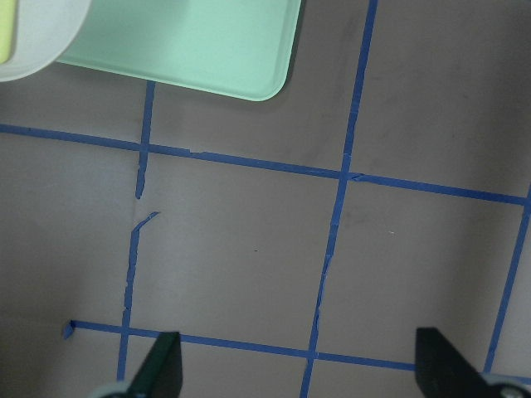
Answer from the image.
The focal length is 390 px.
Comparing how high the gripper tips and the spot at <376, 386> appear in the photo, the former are higher.
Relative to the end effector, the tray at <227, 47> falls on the left.
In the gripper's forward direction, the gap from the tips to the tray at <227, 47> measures 30 centimetres.
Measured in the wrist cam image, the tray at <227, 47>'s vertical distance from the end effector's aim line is 20 centimetres up.
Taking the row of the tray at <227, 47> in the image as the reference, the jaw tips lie below it.
